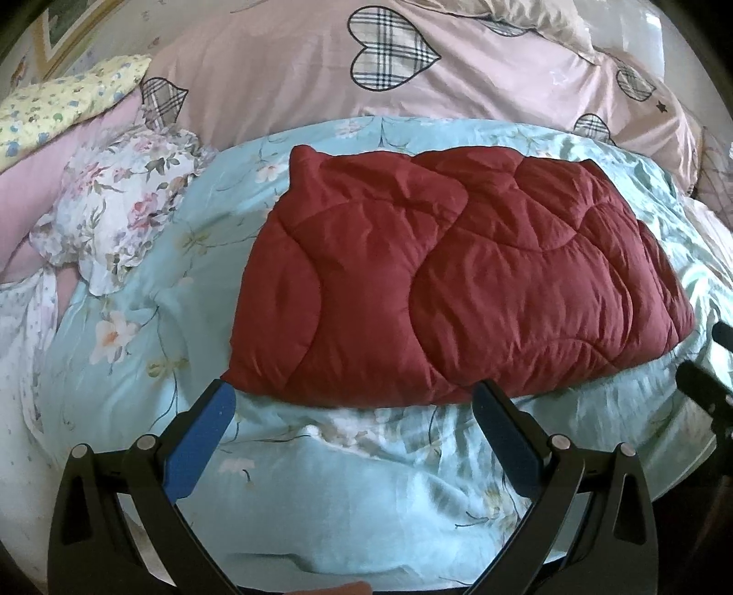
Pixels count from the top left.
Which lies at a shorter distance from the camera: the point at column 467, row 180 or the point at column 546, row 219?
It looks like the point at column 546, row 219 is nearer.
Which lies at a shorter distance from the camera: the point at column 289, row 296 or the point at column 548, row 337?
It looks like the point at column 548, row 337 is nearer.
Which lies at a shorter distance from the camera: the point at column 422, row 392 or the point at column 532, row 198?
It looks like the point at column 422, row 392 is nearer.
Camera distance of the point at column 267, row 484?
Depth: 16.2 centimetres.
